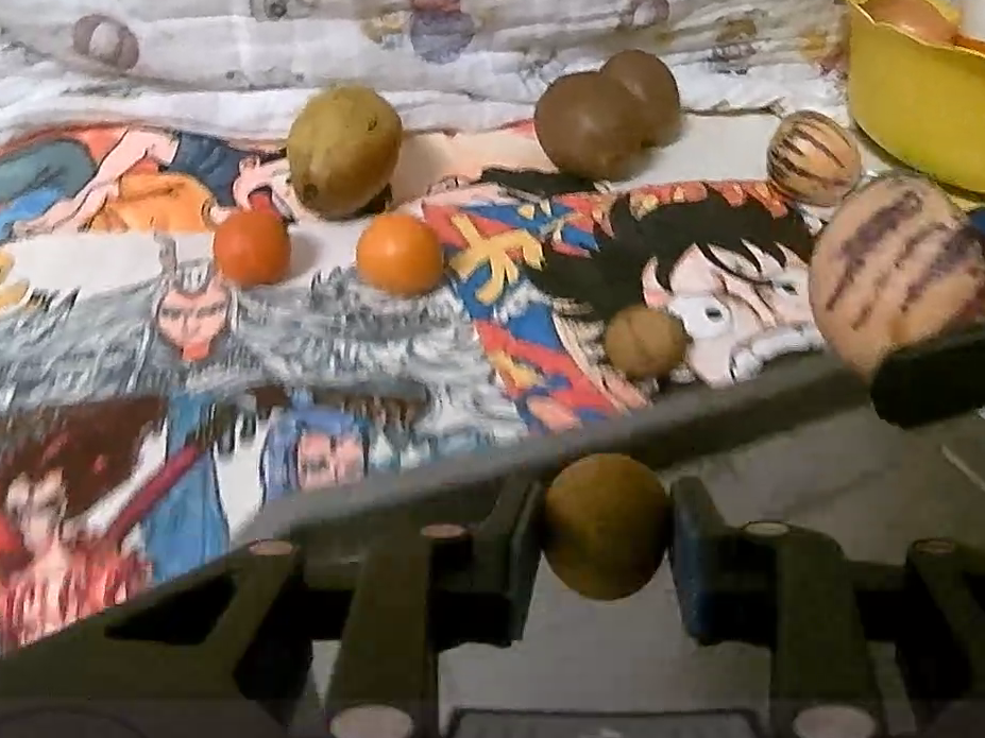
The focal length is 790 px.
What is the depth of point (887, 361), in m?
0.15
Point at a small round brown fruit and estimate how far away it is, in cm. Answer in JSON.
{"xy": [605, 527], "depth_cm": 14.3}
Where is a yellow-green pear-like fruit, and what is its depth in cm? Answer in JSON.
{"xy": [344, 150], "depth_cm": 33.3}
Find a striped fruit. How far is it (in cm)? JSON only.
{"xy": [815, 157], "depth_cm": 41.1}
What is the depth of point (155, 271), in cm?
29.6
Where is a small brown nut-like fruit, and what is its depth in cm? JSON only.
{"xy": [645, 341], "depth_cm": 28.6}
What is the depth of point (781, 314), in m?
0.34
